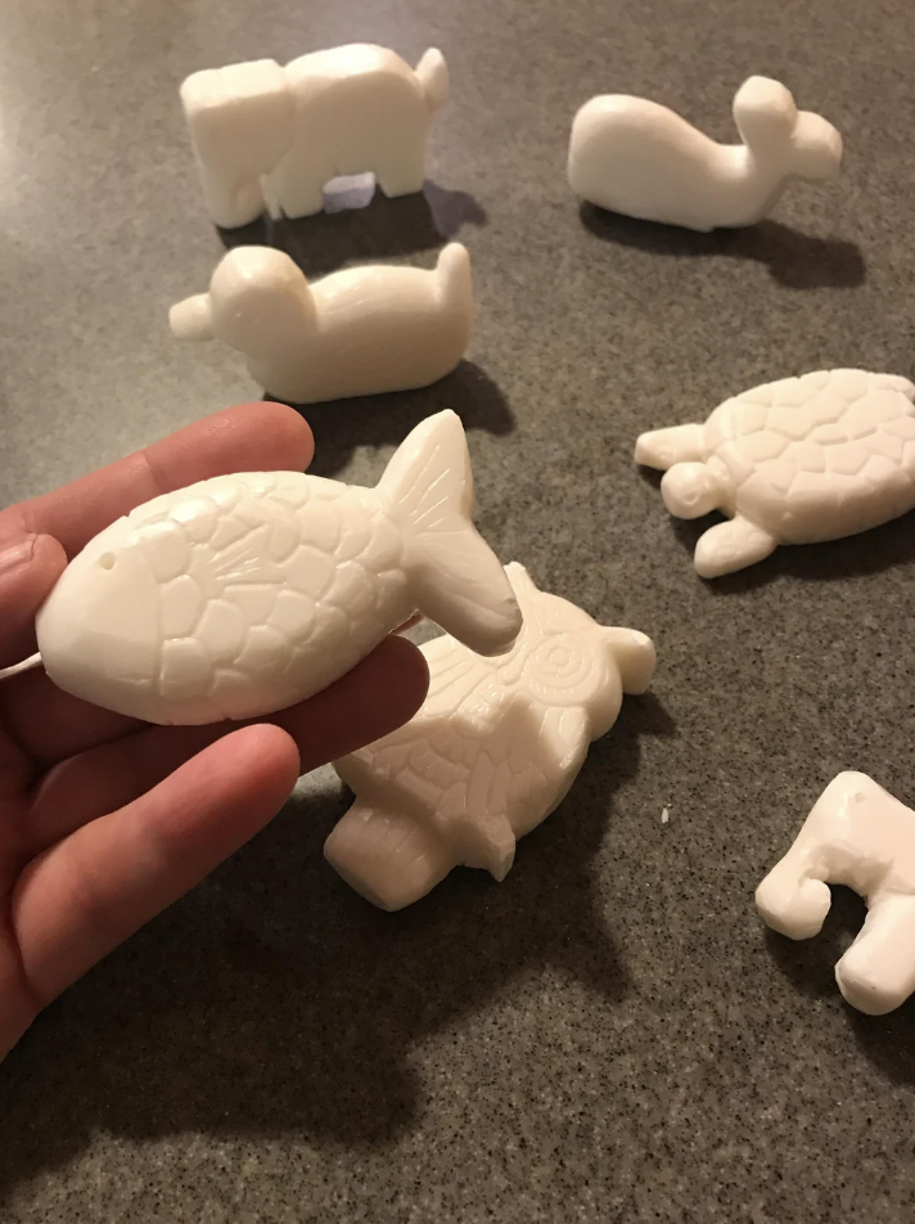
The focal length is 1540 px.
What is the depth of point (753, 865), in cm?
30.9
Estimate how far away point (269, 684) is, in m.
0.263
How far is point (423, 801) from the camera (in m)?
0.293
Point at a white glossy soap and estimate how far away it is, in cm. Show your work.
Pixel: (273, 585)
Opposite edges: (41, 651), (473, 531)
Span in the image = √((473 - 41)² + (651 - 531)²) = 448 px
Physical span ≈ 7.7 cm
Distance = focal length · physical span / span in the image = 1540 · 7.7 / 448 = 26.5 cm
